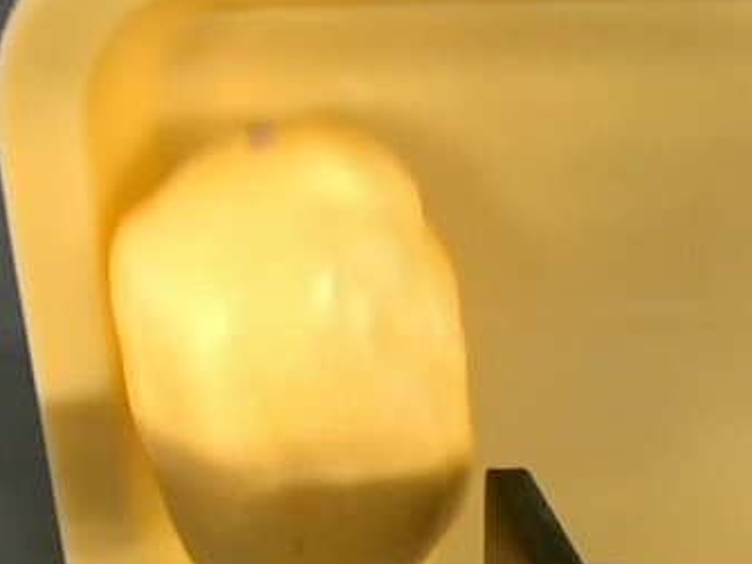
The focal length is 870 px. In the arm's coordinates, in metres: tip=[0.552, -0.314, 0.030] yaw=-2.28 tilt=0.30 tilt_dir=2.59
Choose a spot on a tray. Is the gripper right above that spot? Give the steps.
Tray: pixel (692, 111)
Going straight down, the gripper lands at: (237, 529)
Error right in the picture ≈ 0.094 m
Error up in the picture ≈ 0.069 m
Picture right, in the arm's axes = (cos(yaw), sin(yaw)) = (cos(-2.28), sin(-2.28)) = (-0.651, -0.759)
Picture up, in the arm's axes = (-sin(yaw), cos(yaw)) = (0.759, -0.651)
Move = error right · picture right + error up · picture up = 0.094 · (-0.651, -0.759) + 0.069 · (0.759, -0.651) = (-0.009, -0.116) m
New position = tip + move = (0.552, -0.314) + (-0.009, -0.116) = (0.543, -0.430) m
Length of the move = √((-0.009)² + (-0.116)²) = 0.116 m
Lined up (within 0.02 m)? 0.116 ≥ 0.02, so no
